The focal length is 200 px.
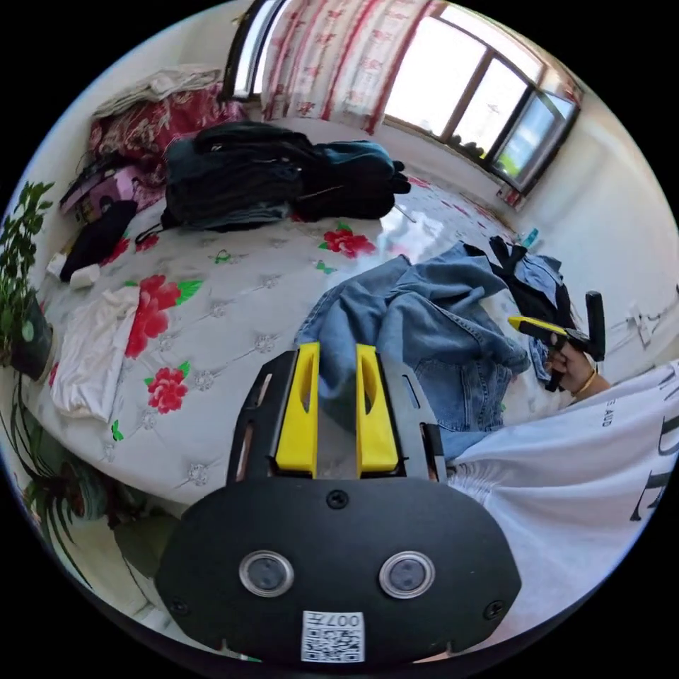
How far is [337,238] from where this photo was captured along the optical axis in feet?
1.552

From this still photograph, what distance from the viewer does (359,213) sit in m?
0.538

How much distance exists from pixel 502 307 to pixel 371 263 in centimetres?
48.2

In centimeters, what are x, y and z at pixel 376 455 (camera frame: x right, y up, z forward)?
(1.3, -3.9, 6.4)

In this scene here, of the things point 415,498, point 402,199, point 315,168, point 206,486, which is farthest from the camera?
point 402,199

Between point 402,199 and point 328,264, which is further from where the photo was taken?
point 402,199

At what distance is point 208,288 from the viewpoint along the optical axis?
32.1 centimetres

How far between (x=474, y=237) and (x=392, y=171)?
2.181ft

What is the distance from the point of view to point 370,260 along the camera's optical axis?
459mm

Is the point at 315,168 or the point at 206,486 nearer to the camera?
the point at 206,486

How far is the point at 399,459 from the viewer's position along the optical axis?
63 mm

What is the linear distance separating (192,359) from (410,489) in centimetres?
33.0

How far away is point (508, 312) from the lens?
21.00 inches

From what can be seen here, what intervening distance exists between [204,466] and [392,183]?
0.756 m

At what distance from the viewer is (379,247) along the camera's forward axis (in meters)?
0.495

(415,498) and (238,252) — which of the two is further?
(238,252)

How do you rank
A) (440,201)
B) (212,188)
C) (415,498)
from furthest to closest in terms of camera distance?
(440,201) > (212,188) > (415,498)

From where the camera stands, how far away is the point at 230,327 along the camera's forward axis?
30.0cm

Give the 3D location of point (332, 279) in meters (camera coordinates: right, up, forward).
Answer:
(-0.018, 0.137, 0.397)

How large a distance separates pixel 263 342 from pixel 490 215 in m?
2.255

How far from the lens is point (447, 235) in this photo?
0.678 metres

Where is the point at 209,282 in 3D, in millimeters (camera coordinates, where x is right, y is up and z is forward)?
(-256, 122, 327)
